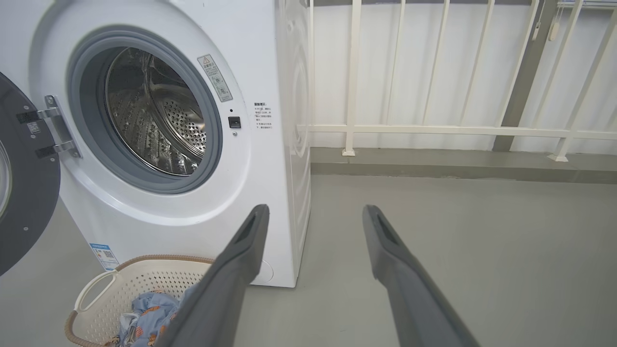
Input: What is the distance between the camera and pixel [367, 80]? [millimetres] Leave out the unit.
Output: 1160
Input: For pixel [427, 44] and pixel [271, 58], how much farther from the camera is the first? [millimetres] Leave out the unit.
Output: 692
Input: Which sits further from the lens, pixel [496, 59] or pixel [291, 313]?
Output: pixel [496, 59]
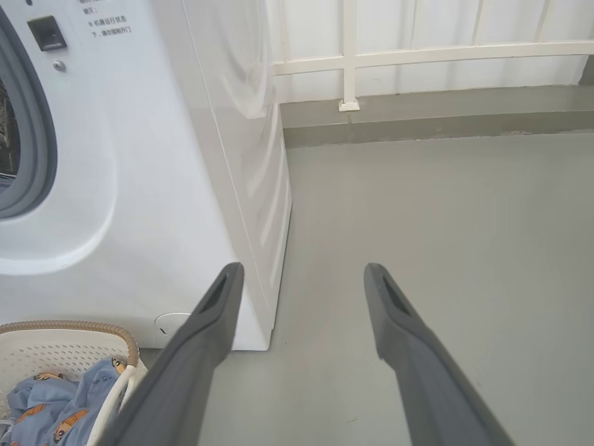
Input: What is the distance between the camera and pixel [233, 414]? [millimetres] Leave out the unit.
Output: 421
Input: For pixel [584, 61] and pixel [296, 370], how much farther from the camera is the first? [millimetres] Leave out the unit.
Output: 499
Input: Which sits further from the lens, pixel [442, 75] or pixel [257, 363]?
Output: pixel [442, 75]
